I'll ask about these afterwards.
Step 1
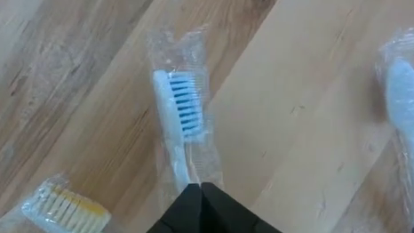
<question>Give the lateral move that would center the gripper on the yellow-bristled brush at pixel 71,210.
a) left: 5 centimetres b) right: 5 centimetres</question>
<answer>a</answer>
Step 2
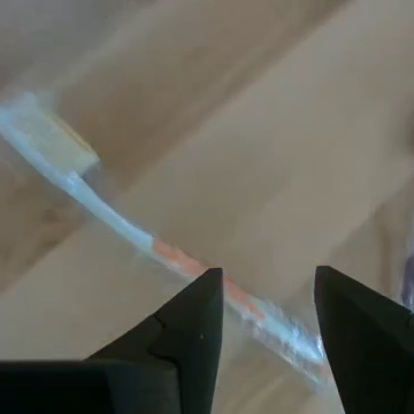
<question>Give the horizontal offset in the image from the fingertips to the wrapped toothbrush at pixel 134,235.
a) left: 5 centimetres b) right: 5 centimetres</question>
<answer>a</answer>
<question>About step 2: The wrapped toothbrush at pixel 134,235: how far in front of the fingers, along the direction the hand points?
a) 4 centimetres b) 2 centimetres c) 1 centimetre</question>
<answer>a</answer>
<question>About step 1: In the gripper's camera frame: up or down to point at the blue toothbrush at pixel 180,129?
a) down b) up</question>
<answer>b</answer>
